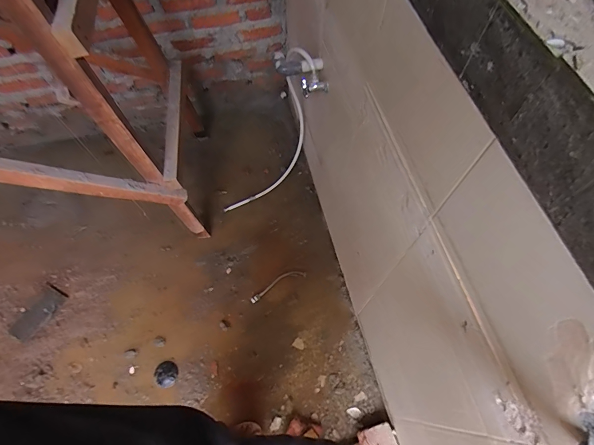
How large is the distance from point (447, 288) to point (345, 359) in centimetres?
77.3

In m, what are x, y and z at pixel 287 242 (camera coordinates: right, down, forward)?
(-0.042, 0.084, 1.434)

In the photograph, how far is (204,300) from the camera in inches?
51.72

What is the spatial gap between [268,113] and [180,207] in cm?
77.4

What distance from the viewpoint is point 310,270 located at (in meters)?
1.375

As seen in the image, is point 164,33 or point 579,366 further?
point 164,33

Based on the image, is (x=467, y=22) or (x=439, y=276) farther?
(x=439, y=276)

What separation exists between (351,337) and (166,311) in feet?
2.283

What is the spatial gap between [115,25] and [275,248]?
3.276ft

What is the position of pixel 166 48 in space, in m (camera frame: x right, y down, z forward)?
(-0.511, -0.685, 1.347)

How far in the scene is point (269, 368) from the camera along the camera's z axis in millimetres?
1212

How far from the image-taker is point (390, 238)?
0.788 m

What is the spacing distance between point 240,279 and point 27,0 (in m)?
1.013

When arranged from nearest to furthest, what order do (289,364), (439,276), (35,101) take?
1. (439,276)
2. (289,364)
3. (35,101)

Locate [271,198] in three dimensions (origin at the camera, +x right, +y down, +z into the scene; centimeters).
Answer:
(-11.6, -10.6, 153.4)

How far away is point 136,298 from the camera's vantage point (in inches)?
51.15

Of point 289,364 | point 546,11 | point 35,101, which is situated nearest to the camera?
point 546,11

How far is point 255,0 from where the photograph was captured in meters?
1.328

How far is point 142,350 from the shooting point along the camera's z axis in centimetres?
122.0

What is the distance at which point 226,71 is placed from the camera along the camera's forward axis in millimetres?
1537

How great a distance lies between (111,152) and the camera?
1565 millimetres

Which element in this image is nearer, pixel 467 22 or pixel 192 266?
pixel 467 22

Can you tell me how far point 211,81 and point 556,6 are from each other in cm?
144.1
